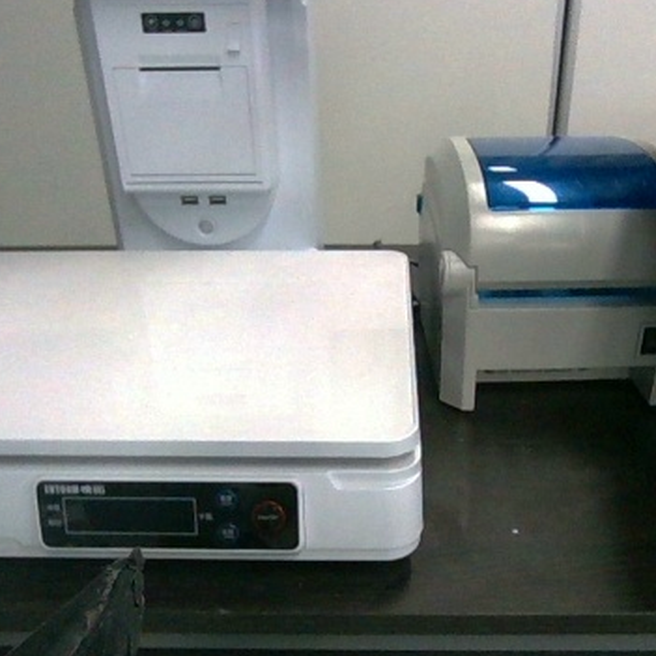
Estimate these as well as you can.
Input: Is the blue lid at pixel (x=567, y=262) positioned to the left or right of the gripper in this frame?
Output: right
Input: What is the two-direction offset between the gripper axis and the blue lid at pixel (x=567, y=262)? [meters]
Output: 0.111 to the right and 0.098 down
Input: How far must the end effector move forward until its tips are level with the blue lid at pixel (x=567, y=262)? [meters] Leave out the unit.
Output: 0.408
